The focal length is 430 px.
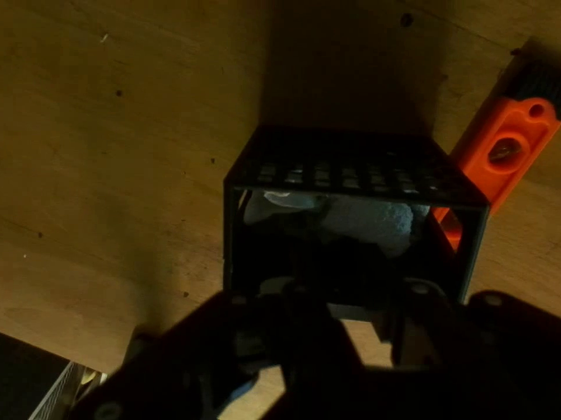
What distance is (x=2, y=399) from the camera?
3.004ft

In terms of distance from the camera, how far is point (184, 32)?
0.317m

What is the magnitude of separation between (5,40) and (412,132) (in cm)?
32.8

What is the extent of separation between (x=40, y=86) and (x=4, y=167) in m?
0.090

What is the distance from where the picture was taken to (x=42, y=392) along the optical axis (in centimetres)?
100.2

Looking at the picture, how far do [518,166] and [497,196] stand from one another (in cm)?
2.6

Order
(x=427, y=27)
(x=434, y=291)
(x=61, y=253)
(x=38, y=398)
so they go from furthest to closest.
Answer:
(x=38, y=398)
(x=61, y=253)
(x=427, y=27)
(x=434, y=291)

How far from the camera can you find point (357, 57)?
0.315 metres

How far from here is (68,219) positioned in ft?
1.301

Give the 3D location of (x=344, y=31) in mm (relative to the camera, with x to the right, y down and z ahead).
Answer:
(45, -127, 308)

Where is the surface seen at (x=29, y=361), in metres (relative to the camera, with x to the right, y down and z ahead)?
(-0.612, 0.371, 1.014)

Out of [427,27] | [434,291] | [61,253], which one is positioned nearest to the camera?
[434,291]

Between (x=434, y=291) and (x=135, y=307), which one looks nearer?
(x=434, y=291)

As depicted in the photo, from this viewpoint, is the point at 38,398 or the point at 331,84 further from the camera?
the point at 38,398

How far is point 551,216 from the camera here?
35.3 cm

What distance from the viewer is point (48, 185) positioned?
15.08 inches

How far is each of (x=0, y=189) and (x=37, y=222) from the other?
0.146 feet

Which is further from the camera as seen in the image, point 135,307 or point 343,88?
point 135,307

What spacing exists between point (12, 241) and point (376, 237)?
374 mm

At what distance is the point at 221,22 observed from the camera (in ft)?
1.025

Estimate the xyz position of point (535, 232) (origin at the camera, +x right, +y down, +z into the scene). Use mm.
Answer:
(207, 18, 360)

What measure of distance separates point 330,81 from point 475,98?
0.105 metres

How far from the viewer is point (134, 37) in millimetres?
322
